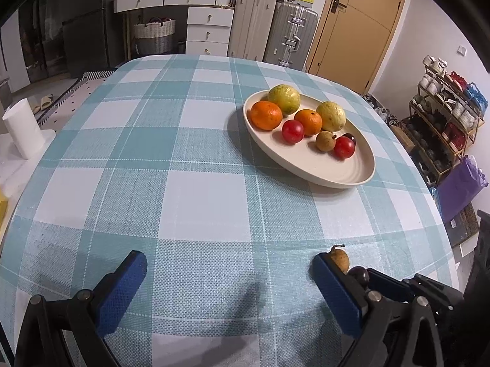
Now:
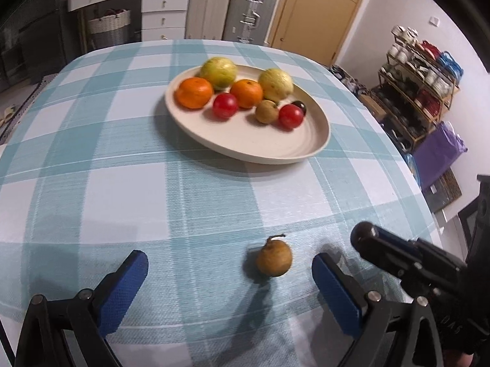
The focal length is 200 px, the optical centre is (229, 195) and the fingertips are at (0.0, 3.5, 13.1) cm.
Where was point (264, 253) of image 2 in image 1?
[330, 258]
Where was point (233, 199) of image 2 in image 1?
[301, 213]
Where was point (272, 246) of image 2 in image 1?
[335, 254]
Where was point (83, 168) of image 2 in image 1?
[160, 168]
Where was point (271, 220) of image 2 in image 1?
[330, 234]
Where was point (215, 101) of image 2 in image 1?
[284, 125]
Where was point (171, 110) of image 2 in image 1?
[251, 128]
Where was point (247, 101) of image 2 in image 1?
[310, 129]
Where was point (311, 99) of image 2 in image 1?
[358, 132]
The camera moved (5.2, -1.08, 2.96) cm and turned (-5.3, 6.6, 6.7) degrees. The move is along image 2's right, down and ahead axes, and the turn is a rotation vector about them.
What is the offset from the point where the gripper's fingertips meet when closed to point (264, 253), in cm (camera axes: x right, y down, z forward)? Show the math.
Same point in image 1: (330, 258)
Lens distortion: too large to triangulate
Estimated depth ≈ 14.3 cm
Right of the camera ≈ 2.6 cm
Down from the camera ≈ 4.4 cm
From the fingertips = (right, down, depth) − fingertips = (2.6, 4.4, 14.3) − (0.0, 3.5, 13.1) = (2.6, 0.9, 1.2) cm
Between the fingers? maybe
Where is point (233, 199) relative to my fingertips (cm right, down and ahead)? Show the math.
Same point in image 1: (301, 213)
Lens distortion: too large to triangulate
Estimated depth ≈ 18.7 cm
Right of the camera = (x − centre x) × depth / focal length = (233 − 229) × 18.7 / 200 = 0.4 cm
Down from the camera = (y − centre y) × depth / focal length = (199 − 195) × 18.7 / 200 = 0.4 cm
From the fingertips = (right, down, depth) − fingertips = (0.4, 0.4, 18.7) − (0.0, 3.5, 13.1) = (0.4, -3.1, 5.6) cm
Between the fingers? no
